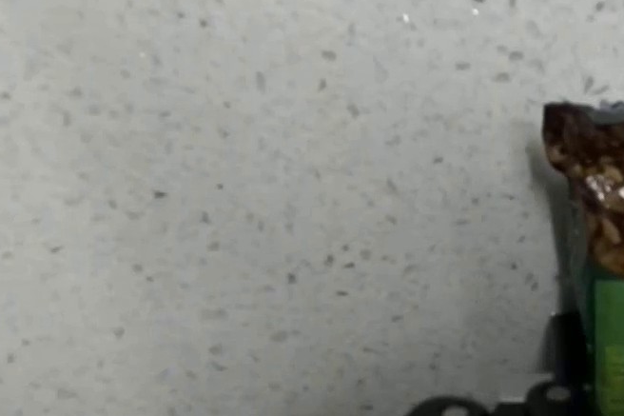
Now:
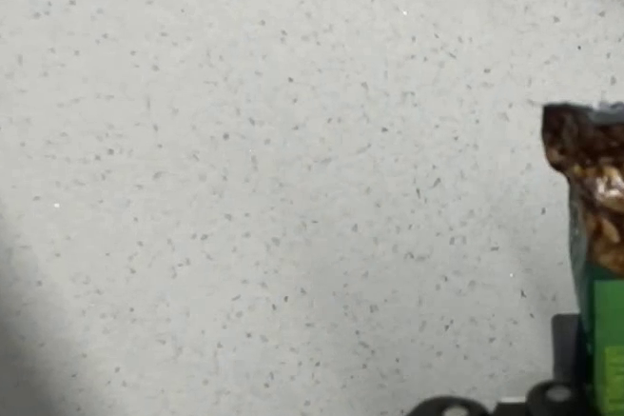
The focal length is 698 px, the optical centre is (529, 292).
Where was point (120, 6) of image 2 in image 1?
out of view
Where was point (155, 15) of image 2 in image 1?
out of view
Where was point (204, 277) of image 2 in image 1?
out of view
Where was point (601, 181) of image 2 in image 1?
moved
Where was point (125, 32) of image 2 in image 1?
out of view
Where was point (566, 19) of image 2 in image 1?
out of view
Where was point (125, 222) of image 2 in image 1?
out of view
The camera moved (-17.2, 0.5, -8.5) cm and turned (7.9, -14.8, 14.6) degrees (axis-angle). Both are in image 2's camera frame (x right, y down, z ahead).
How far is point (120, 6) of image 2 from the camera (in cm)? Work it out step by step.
Same point in image 1: out of view, so can't triangulate
Depth by eye: about 29.5 cm
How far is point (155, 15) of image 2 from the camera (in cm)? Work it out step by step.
Same point in image 1: out of view, so can't triangulate
Depth by eye: about 29.3 cm
